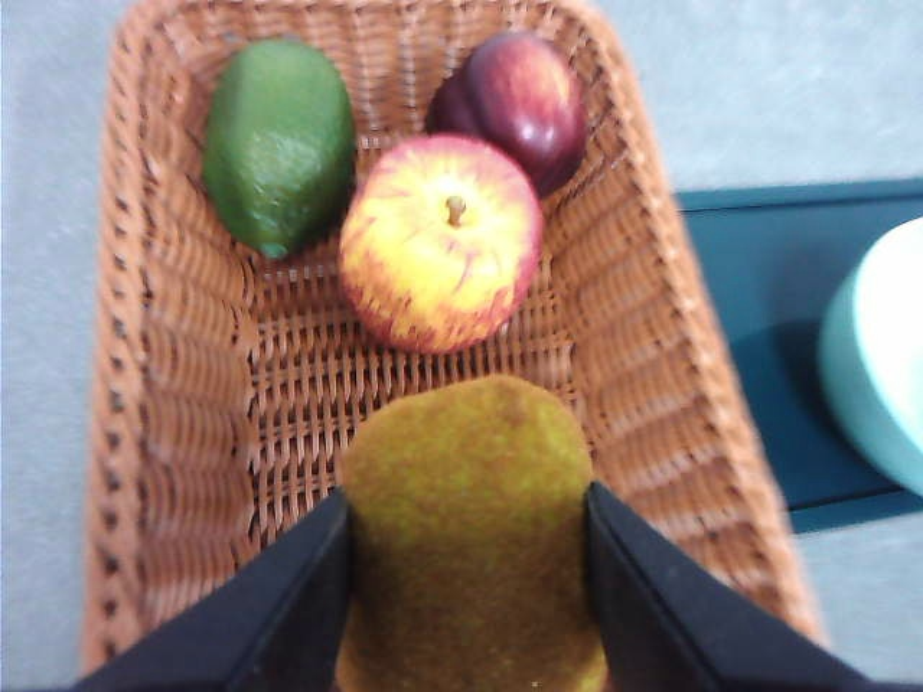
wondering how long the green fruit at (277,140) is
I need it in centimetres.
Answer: That's around 8.1 centimetres.
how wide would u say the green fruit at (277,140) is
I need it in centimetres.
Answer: Approximately 5.3 centimetres.
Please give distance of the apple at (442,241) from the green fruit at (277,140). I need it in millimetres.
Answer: Roughly 74 millimetres in a straight line.
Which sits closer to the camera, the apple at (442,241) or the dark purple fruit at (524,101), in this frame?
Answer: The apple is nearer the lens.
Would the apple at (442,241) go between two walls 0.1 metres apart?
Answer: Yes
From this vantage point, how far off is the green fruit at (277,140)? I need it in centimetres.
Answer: The green fruit at (277,140) sits about 22.9 centimetres away.
